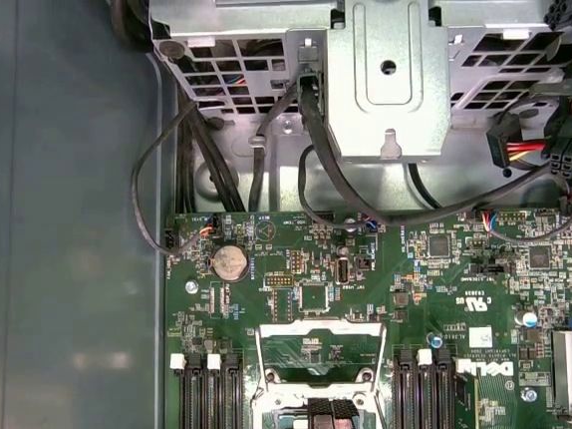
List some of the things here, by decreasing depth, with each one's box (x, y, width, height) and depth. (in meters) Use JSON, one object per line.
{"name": "black cable", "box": [188, 108, 57, 104], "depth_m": 0.247}
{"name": "black cable", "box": [409, 164, 32, 46], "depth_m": 0.236}
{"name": "black cable", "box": [298, 145, 67, 83], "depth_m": 0.232}
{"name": "black cable", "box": [248, 83, 50, 129], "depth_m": 0.218}
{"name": "black cable", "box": [131, 102, 69, 153], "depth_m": 0.198}
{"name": "black cable", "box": [110, 0, 42, 53], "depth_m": 0.185}
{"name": "black cable", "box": [301, 87, 248, 138], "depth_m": 0.166}

